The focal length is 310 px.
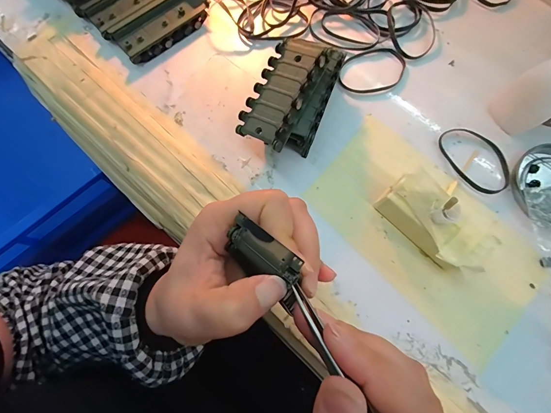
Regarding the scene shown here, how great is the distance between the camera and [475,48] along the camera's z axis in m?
0.32

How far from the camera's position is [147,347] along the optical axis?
20.2cm

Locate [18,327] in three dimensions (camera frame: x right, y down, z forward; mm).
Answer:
(-204, 96, 244)

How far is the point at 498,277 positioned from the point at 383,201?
10.8cm

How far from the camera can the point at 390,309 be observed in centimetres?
25.1

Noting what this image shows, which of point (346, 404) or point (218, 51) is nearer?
point (346, 404)

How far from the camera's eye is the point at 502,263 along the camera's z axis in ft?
0.84

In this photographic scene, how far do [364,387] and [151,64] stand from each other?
0.33 metres

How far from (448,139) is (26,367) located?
40.6cm

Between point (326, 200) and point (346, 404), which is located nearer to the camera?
point (346, 404)

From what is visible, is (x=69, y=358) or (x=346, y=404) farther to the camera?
(x=69, y=358)

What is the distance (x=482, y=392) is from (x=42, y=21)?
0.53 m

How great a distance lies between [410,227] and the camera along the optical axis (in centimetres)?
26.4

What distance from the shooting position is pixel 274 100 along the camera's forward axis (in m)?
0.25

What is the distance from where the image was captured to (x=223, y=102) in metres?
0.30

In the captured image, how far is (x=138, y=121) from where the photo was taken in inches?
11.21

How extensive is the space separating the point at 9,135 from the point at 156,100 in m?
0.44

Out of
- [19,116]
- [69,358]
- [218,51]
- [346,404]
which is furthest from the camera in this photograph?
[19,116]

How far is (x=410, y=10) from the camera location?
334 mm

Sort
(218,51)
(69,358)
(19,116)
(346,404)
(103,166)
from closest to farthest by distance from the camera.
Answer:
(346,404)
(69,358)
(103,166)
(218,51)
(19,116)

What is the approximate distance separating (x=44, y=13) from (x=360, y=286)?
42.5cm

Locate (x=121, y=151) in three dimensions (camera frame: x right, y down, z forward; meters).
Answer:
(-0.140, -0.050, 0.279)

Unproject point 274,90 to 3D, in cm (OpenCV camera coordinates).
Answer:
(-0.1, -9.4, 24.8)
